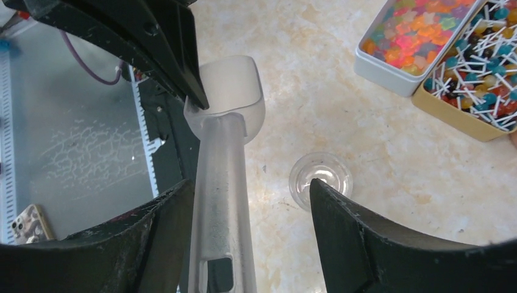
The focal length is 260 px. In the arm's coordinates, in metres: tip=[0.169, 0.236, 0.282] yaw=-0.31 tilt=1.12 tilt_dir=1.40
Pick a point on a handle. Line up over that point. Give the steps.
Handle: at (221, 232)
Spot straight below the gripper: (251, 184)
Error right in the picture: about -0.007 m
Error up in the picture: about -0.024 m
Picture right, in the arm's axes = (cos(yaw), sin(yaw)) = (cos(-0.31), sin(-0.31)) = (0.952, -0.305)
Picture up, in the arm's axes = (-sin(yaw), cos(yaw)) = (0.305, 0.952)
Move = error right * picture right + error up * picture up = -0.007 * (0.952, -0.305) + (-0.024) * (0.305, 0.952) = (-0.014, -0.021) m
New position = tip + move = (0.169, 0.236) + (-0.014, -0.021) = (0.155, 0.215) m
Distance to move = sqrt((-0.014)^2 + (-0.021)^2) = 0.025 m
Lined up already (within 0.02 m)? 0.025 >= 0.02, so no
